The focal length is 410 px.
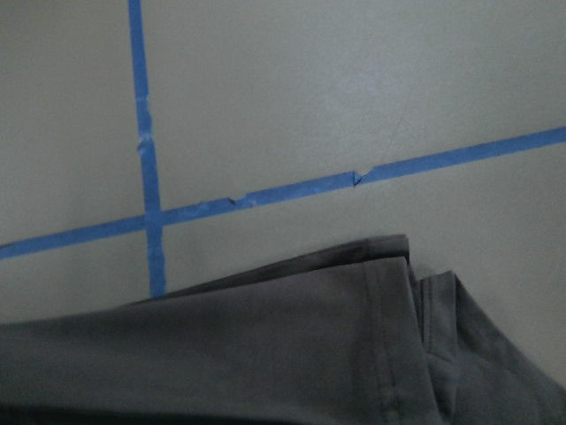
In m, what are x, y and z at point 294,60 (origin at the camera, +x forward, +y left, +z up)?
(0.289, -0.008, 0.106)

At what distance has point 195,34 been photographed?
0.307m

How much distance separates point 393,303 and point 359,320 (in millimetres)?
20

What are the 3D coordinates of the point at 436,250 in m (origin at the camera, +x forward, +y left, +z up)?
(0.229, -0.085, -0.022)

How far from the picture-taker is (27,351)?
0.714ft

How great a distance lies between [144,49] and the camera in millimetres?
305

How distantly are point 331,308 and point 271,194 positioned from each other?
0.253ft

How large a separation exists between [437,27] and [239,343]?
0.252 m

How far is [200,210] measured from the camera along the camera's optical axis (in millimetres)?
250

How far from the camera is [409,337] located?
0.210 m

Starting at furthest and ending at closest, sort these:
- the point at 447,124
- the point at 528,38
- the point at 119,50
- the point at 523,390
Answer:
the point at 119,50 → the point at 528,38 → the point at 447,124 → the point at 523,390

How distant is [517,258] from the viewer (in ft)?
0.735

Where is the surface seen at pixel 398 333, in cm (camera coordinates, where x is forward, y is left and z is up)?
(21.3, -5.9, -6.3)

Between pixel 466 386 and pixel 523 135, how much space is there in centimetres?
15.5

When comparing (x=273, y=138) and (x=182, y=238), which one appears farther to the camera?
(x=273, y=138)

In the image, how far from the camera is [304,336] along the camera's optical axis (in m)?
0.219

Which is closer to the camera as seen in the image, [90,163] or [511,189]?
[511,189]

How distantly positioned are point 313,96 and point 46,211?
0.188 metres

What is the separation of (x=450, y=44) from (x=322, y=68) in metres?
0.091

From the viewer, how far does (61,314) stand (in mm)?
230

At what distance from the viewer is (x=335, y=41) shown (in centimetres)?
29.4

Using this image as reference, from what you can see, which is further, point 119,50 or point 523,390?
point 119,50

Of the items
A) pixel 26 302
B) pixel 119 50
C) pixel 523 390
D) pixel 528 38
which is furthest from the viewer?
pixel 119 50
